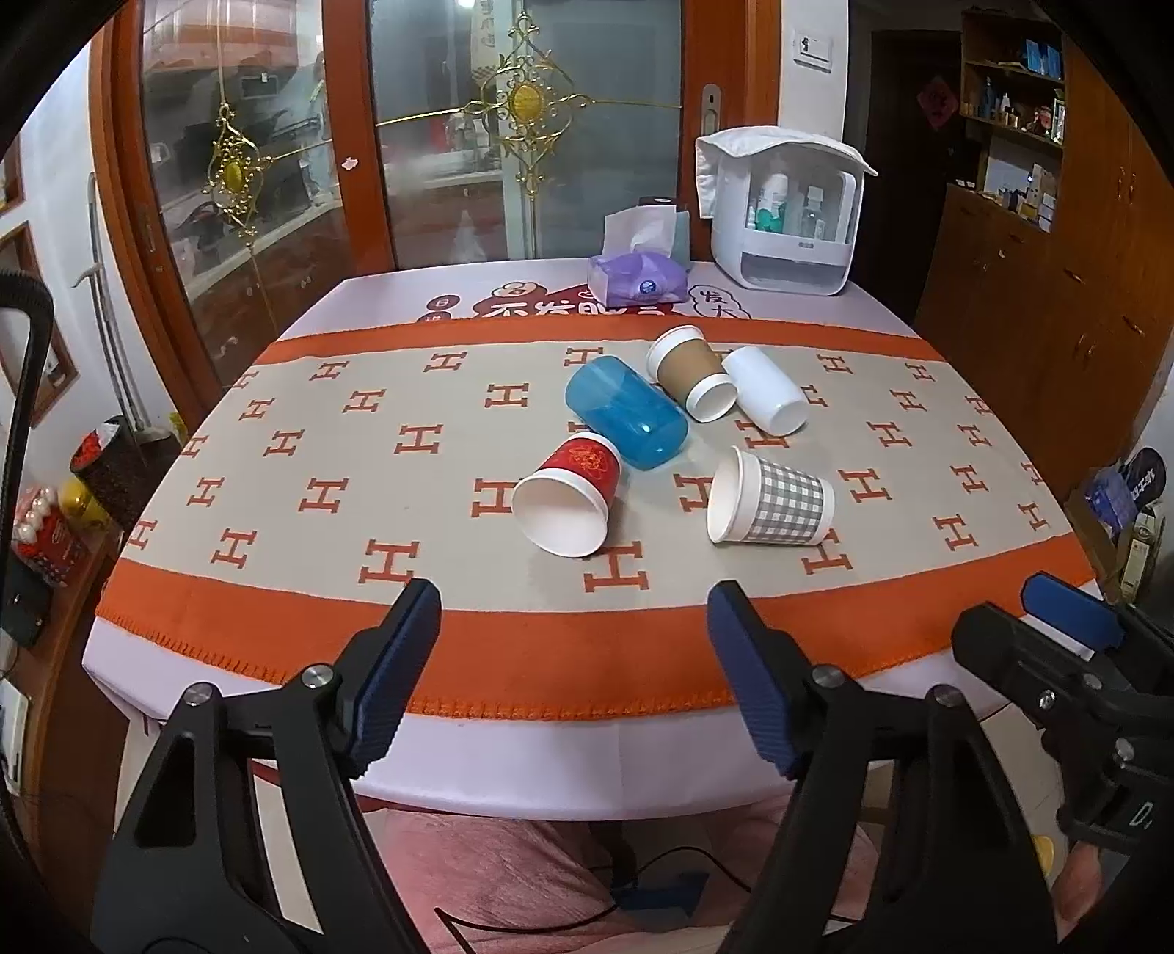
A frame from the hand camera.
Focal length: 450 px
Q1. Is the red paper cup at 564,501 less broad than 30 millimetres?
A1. no

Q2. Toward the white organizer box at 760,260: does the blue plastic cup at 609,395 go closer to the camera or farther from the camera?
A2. farther

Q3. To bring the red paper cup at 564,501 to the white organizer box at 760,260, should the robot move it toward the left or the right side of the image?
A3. right

